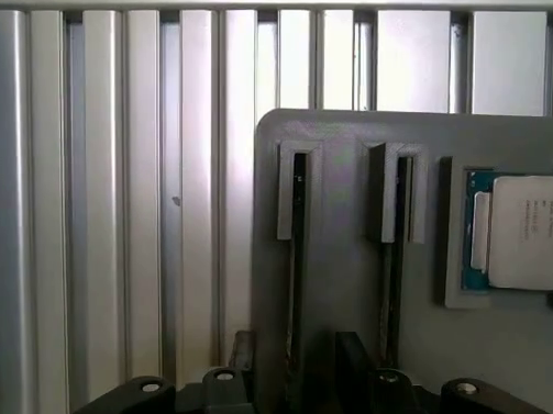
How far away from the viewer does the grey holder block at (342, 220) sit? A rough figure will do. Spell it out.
seventeen centimetres

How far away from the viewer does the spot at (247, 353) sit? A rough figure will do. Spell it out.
thirteen centimetres

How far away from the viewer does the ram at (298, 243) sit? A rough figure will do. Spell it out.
sixteen centimetres

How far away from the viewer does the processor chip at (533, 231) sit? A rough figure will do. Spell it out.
sixteen centimetres

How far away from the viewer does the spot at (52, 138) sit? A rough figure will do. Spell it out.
eighteen centimetres

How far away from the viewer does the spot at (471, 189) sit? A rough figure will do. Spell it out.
sixteen centimetres

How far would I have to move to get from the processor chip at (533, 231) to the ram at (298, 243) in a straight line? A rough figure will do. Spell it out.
nine centimetres

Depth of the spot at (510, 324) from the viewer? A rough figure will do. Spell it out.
eighteen centimetres

